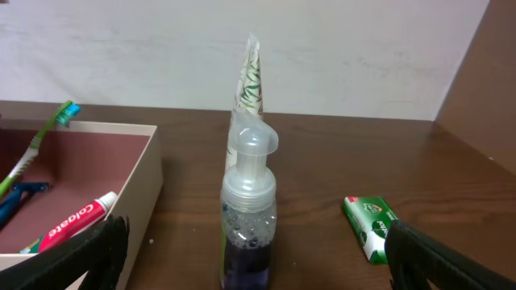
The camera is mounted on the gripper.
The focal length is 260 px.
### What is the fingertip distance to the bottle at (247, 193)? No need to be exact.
about 9 cm

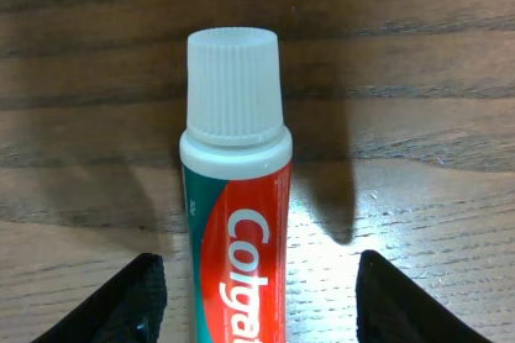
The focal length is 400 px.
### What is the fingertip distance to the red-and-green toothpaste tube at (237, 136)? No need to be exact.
about 4 cm

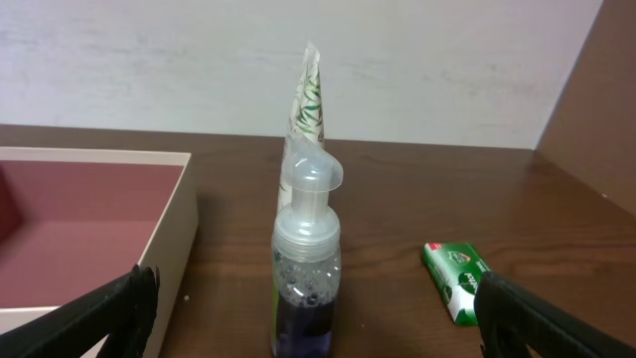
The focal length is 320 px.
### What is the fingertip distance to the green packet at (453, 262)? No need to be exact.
about 27 cm

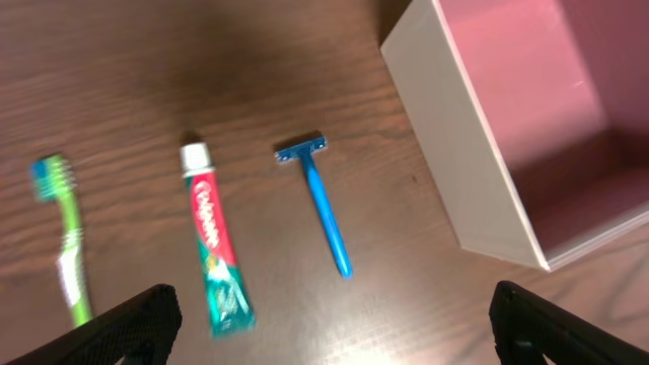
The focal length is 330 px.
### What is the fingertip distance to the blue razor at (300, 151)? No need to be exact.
about 18 cm

